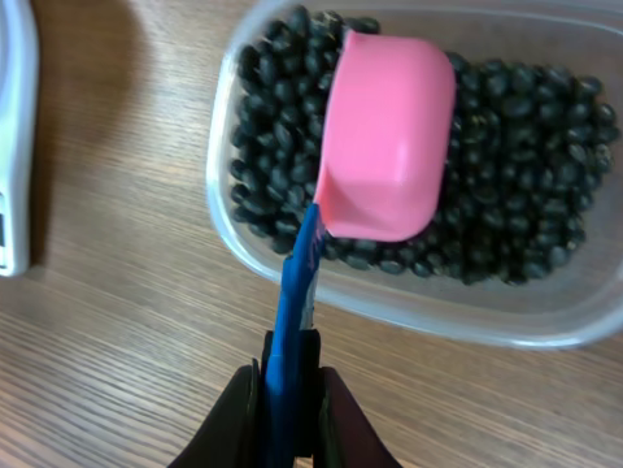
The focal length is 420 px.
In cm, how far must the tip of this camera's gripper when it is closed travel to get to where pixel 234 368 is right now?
17.5

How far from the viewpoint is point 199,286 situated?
25.8cm

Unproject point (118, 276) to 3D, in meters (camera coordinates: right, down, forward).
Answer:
(-0.129, 0.028, 0.275)

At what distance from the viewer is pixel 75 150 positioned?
0.274 meters

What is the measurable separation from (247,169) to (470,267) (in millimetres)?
100

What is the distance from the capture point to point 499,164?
0.604 feet

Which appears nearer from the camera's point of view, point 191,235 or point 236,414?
point 236,414

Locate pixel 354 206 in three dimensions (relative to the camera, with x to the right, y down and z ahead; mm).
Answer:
(14, -9, 138)

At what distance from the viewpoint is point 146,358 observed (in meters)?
0.276

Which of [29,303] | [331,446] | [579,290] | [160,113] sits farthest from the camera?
[29,303]

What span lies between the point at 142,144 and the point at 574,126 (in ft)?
0.750

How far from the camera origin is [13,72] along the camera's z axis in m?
0.254

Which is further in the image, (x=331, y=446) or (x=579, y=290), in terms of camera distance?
(x=579, y=290)

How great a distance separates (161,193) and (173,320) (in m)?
0.082

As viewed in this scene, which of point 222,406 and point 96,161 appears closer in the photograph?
point 222,406

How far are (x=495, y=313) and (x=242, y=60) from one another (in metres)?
0.129

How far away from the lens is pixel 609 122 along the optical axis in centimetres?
16.1

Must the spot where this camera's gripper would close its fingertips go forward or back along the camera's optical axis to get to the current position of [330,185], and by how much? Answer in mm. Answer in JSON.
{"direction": "forward", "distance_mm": 41}

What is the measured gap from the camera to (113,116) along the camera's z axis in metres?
0.263

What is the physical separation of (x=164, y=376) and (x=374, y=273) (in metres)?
0.173

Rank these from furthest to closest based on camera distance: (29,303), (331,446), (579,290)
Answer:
(29,303) → (579,290) → (331,446)

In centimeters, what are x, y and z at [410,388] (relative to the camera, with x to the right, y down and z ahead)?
(5.3, 8.3, 22.8)

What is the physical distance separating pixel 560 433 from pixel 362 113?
18.8 centimetres

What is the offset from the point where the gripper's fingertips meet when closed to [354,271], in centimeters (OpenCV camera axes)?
(2.3, -1.9, 8.0)

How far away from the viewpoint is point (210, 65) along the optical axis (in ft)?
0.790

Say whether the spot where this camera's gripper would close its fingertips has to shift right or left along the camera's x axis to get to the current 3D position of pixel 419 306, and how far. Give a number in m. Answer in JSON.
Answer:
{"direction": "right", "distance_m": 0.044}

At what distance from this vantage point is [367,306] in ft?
0.516
